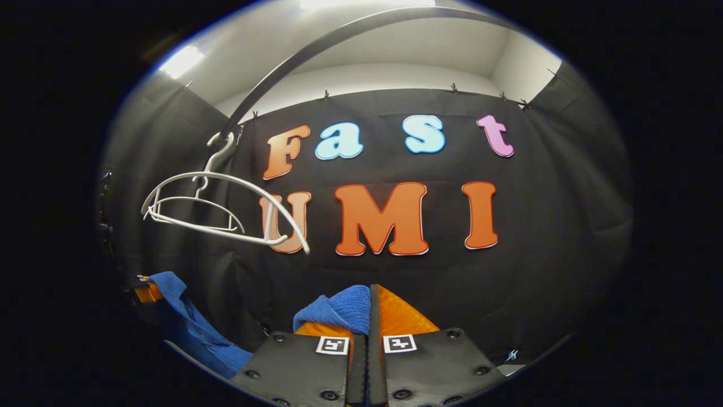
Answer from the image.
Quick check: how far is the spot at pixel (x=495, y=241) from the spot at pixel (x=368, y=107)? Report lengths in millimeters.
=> ~1020 mm
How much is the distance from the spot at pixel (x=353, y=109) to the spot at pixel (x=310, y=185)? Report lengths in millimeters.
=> ~556 mm
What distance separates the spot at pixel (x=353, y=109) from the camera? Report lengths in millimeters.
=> ~906 mm
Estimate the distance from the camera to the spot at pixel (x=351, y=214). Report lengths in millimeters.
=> ~781 mm
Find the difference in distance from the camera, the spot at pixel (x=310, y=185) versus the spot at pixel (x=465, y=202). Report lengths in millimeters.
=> ~150 mm
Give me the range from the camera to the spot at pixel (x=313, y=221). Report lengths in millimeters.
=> ~814 mm
